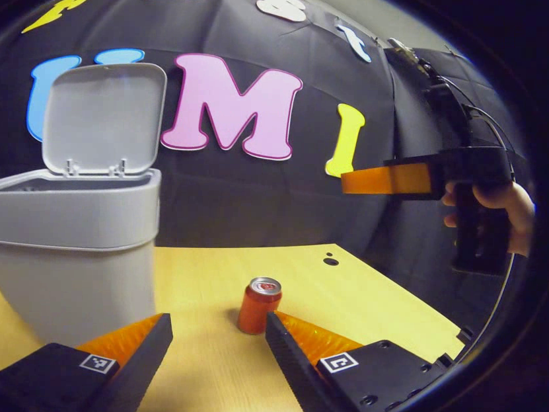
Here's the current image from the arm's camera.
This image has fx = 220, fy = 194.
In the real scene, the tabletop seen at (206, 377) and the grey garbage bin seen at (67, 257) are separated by 28.4 centimetres, point to point.
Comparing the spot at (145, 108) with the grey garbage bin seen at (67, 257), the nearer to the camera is the grey garbage bin seen at (67, 257).
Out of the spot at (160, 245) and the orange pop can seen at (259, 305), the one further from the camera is the spot at (160, 245).
